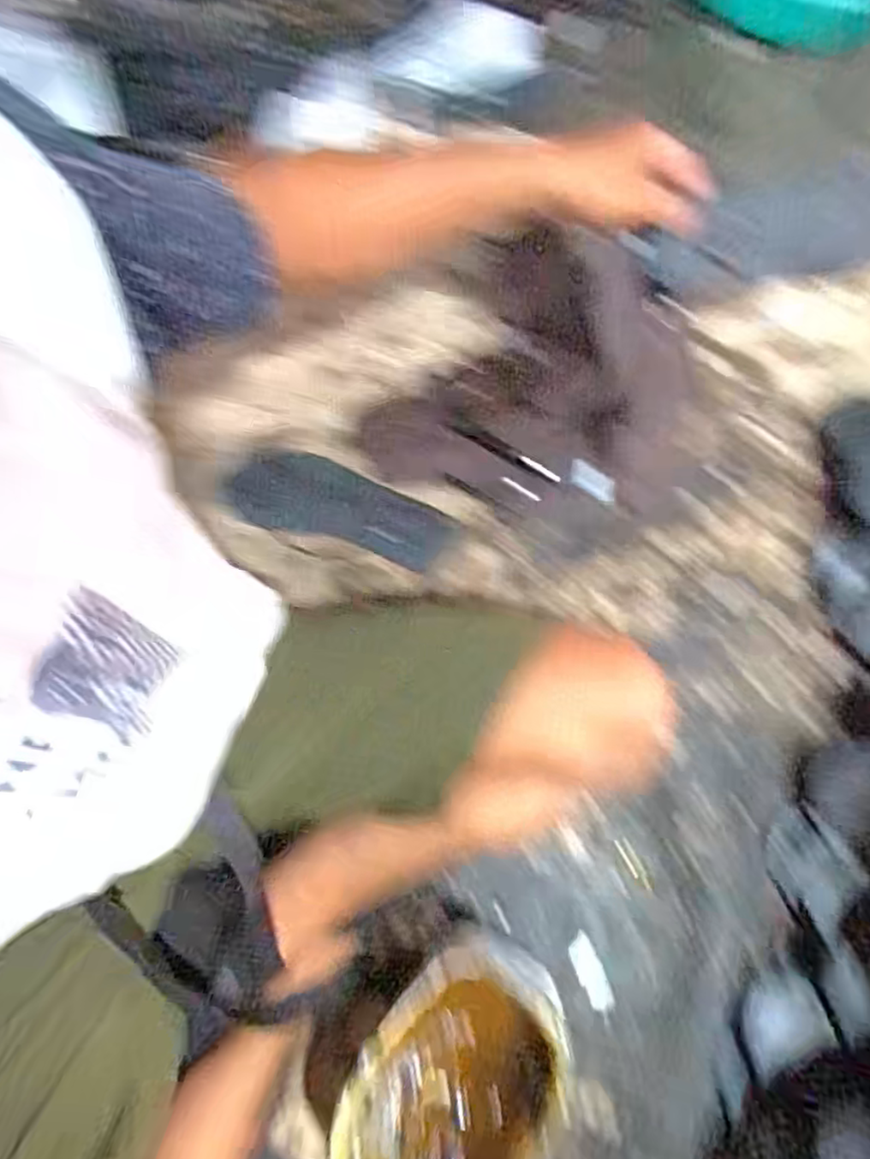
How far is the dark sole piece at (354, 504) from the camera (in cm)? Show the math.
Edges: (231, 475), (452, 538)
True size: about 24.4 cm
Size in pixels = sqrt((452 - 231)^2 + (538 - 475)^2) = 230 px
Focal length: about 650 px
Distance from the camera = focal length * true size / size in pixels = 650 * 24.4 / 230 = 69.0 cm
